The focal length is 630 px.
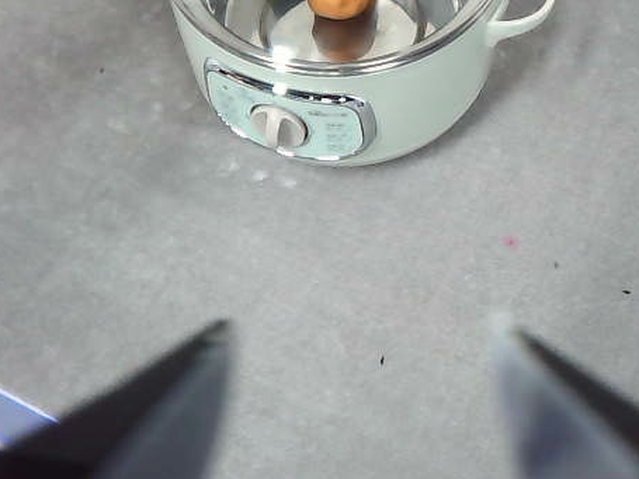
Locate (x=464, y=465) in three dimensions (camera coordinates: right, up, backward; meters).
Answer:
(0.095, -0.148, -0.417)

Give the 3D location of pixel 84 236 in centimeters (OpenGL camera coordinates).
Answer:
(-17.8, 0.3, -50.3)

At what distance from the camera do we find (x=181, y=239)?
0.495 metres

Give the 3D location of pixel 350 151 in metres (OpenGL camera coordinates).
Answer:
(0.021, 0.062, -0.439)

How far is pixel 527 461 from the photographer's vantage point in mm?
112

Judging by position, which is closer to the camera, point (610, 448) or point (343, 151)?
point (610, 448)

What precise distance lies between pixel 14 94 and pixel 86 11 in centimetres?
10.0

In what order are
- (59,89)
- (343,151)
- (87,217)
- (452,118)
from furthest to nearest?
(59,89)
(87,217)
(452,118)
(343,151)

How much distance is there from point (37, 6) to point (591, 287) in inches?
21.11

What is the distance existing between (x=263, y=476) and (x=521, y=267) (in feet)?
0.760

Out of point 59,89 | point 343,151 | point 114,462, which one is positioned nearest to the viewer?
point 114,462

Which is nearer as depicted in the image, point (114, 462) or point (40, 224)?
point (114, 462)

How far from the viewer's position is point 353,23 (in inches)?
19.60

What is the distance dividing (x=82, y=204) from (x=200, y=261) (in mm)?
108

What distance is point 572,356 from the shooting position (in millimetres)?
435

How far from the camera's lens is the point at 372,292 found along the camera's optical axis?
0.466 metres

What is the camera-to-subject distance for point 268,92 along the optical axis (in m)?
0.399

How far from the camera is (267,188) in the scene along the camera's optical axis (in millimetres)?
506

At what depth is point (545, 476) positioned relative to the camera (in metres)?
0.103

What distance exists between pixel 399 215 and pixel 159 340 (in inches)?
7.79

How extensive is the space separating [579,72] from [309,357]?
0.327 metres

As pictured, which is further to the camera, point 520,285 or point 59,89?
point 59,89

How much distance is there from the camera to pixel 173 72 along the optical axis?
55.5 cm
